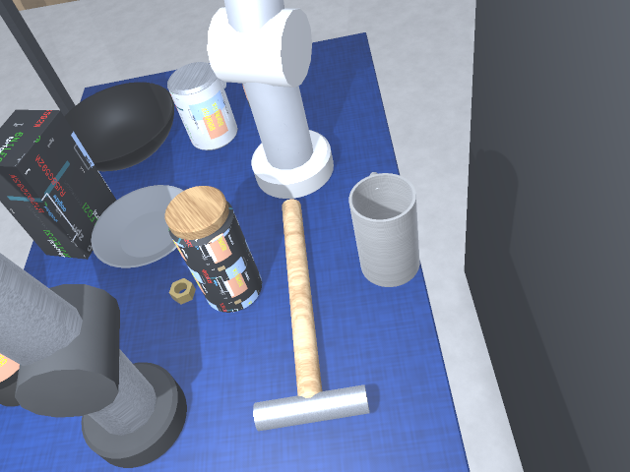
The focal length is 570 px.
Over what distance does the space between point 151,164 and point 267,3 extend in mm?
362

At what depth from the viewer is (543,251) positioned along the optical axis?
0.831 m

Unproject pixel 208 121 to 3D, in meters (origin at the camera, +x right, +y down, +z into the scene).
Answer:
(-0.153, -0.164, 0.817)

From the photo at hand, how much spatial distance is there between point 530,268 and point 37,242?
2.394 ft

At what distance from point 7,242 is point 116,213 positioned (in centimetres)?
141.7

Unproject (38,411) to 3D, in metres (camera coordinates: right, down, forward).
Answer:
(-0.226, 0.144, 0.465)

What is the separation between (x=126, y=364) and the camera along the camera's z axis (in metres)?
0.516

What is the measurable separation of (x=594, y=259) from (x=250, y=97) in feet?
1.430

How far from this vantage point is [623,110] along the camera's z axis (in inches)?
20.72

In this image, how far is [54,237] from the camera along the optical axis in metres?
0.734

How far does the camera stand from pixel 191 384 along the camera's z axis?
61.3 centimetres

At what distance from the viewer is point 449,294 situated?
152.8cm

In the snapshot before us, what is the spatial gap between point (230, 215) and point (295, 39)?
210 millimetres

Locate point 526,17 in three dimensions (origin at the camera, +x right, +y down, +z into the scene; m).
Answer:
(0.272, -0.283, 0.744)

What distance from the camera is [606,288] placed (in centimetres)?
62.9

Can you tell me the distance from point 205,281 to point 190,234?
0.078 m

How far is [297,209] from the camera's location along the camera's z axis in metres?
0.721

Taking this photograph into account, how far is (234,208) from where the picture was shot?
2.537 ft
